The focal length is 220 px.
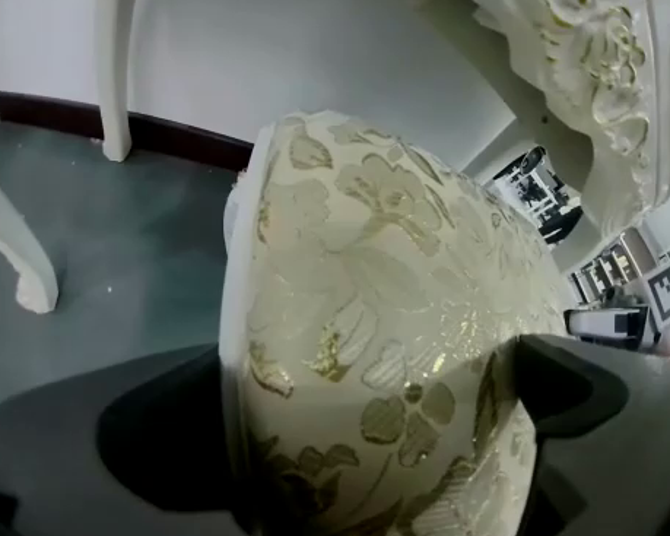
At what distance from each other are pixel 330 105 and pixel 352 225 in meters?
0.517

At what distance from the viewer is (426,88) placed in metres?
0.374

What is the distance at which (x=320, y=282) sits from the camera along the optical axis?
7.9 centimetres

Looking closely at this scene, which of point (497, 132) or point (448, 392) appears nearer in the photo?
point (448, 392)

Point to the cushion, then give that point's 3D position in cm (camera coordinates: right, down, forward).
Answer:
[371,364], at (1.2, 3.3, 7.3)

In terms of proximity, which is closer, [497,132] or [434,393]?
[434,393]

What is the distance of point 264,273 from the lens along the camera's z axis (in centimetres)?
7.6

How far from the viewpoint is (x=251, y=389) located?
66 millimetres

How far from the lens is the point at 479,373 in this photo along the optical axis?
8.1 cm

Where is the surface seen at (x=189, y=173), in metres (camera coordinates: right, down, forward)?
(-0.415, -0.246, 0.546)

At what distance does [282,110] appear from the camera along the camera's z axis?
1.534ft

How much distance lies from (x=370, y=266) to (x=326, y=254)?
1.7 centimetres

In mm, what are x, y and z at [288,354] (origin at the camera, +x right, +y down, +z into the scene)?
(-15, 27, 69)

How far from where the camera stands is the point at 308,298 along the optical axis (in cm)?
7.6

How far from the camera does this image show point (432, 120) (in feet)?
1.470

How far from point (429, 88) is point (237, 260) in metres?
0.558

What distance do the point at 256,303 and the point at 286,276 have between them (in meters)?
0.013

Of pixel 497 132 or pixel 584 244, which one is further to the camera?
pixel 497 132
